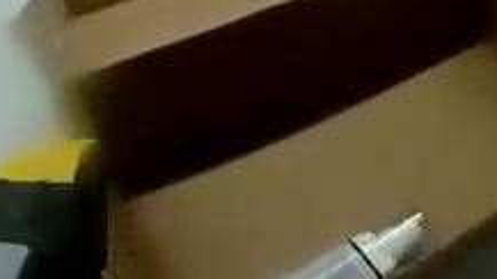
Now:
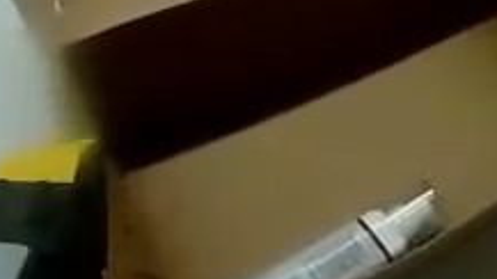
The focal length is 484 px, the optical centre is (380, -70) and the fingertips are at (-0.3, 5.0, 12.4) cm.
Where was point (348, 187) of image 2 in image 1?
[341, 209]
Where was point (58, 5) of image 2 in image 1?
[59, 41]
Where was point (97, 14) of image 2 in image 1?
[98, 51]
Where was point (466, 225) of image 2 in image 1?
[450, 246]
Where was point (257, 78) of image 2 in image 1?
[254, 107]
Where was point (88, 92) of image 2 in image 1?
[90, 121]
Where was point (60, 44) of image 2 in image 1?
[62, 78]
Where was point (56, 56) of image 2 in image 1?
[57, 88]
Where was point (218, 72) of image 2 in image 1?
[216, 102]
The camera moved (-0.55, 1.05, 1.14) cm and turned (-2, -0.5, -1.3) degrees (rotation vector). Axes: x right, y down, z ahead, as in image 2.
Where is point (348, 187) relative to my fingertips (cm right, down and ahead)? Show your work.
In image 1: (341, 209)
Lens distortion: too large to triangulate
Depth by eye: about 23.9 cm
Right of the camera: about -1.7 cm
Down from the camera: about 14.1 cm
From the fingertips = (right, down, depth) - fingertips = (-1.7, 14.1, 23.9) - (-0.3, 5.0, 12.4) = (-1.4, 9.1, 11.5) cm
Is that point where the fingertips would close? no
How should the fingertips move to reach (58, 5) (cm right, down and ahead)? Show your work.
In image 1: (59, 41)
Lens distortion: too large to triangulate
Depth by eye: about 24.9 cm
Right of the camera: about -19.9 cm
Down from the camera: about 4.6 cm
From the fingertips = (right, down, depth) - fingertips = (-19.9, 4.6, 24.9) - (-0.3, 5.0, 12.4) = (-19.6, -0.4, 12.5) cm
Is that point where the fingertips would close? no
